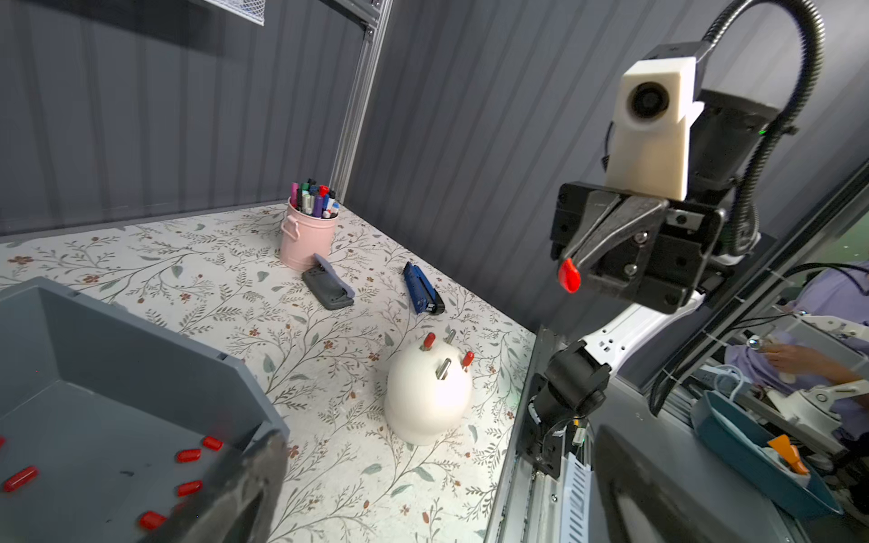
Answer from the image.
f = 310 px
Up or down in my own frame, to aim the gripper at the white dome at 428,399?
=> down
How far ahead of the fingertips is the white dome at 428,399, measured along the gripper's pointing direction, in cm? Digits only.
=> 20.5
